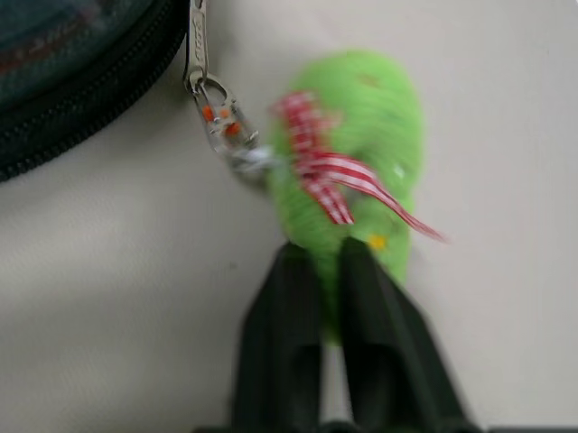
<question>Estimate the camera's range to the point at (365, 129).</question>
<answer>9.8cm</answer>
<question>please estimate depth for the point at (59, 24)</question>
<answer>7.5cm</answer>
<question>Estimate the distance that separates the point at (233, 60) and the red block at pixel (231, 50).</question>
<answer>I can't see the red block here.</answer>
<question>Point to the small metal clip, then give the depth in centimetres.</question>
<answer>(217, 114), 10.9cm</answer>
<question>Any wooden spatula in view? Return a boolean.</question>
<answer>false</answer>
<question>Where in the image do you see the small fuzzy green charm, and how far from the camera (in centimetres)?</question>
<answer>(362, 171), 9.5cm</answer>
